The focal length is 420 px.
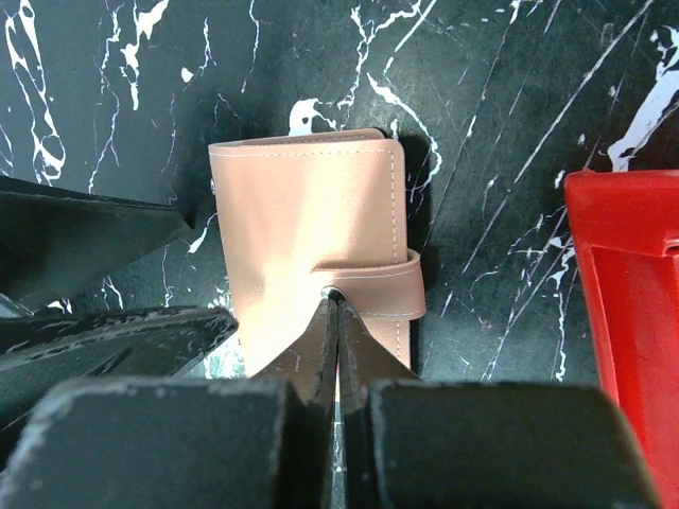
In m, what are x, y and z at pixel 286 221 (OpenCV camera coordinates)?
(-0.020, -0.013, 0.147)

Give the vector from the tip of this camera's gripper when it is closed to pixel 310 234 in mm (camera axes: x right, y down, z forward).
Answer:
(-10, -28, -3)

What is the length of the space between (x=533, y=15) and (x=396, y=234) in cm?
7.2

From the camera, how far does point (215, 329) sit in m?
0.142

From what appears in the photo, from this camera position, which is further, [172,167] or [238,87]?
[172,167]

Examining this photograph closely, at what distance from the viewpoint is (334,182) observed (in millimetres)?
136

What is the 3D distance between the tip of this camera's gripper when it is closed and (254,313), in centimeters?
4.2

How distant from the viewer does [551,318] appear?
0.448ft

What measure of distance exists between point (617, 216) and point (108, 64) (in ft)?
0.664

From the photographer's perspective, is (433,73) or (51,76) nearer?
(433,73)

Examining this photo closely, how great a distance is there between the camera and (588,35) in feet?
0.351

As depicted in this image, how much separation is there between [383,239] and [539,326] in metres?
0.060

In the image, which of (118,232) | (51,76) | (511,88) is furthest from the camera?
(51,76)

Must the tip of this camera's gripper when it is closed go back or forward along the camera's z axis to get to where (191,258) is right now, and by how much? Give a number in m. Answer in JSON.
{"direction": "forward", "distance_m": 0.052}

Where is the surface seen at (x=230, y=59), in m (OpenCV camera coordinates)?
(-0.042, -0.075, 0.154)

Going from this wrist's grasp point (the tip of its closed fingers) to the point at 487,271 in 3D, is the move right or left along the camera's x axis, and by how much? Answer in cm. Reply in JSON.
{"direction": "right", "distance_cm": 5.0}

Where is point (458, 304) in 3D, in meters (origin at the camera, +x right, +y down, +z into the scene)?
(0.041, 0.016, 0.149)

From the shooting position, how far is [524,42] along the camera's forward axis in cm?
11.3

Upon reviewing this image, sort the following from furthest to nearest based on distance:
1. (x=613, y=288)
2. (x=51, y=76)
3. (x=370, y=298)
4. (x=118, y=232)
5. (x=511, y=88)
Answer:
(x=51, y=76) → (x=118, y=232) → (x=370, y=298) → (x=511, y=88) → (x=613, y=288)

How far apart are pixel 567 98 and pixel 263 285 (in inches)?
4.69

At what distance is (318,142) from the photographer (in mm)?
133

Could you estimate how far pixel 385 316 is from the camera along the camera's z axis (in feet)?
0.479

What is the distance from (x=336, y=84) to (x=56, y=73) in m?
0.150

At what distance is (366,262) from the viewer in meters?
0.143

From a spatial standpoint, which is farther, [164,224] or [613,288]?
[164,224]

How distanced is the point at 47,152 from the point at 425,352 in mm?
222

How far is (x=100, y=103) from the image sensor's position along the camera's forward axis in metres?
0.192
